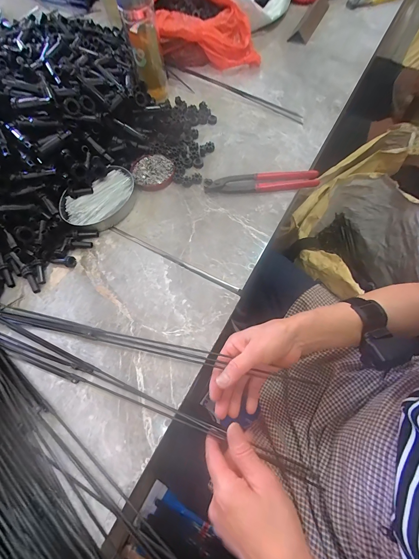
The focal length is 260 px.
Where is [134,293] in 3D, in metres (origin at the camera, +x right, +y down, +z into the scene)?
(-0.113, 0.022, 0.386)

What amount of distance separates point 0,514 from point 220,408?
0.814 feet

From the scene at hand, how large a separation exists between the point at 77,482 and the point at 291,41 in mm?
944

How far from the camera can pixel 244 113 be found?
0.543 meters

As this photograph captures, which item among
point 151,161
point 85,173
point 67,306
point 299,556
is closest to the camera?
point 299,556

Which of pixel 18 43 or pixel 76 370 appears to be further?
pixel 18 43

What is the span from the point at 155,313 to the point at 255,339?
5.91 inches

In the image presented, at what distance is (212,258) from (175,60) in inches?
22.35

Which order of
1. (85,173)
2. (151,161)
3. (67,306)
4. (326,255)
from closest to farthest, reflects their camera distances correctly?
(67,306) → (85,173) → (151,161) → (326,255)

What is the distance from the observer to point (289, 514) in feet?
0.757

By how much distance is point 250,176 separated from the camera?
17.81 inches

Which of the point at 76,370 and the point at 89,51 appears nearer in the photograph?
the point at 76,370

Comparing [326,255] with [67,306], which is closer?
[67,306]

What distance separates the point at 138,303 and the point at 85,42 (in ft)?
1.864

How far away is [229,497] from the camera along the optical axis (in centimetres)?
23.6

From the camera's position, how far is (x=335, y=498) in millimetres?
366

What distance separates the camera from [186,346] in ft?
1.141

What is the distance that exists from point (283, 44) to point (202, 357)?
0.768 meters

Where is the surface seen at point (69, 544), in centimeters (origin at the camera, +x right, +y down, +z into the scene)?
(-14.4, 27.2, 26.2)

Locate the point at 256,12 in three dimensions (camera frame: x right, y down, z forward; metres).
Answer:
(0.120, -0.680, 0.650)

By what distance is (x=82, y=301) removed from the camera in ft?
1.269

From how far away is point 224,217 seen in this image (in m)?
0.440

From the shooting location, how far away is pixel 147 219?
44.7 centimetres
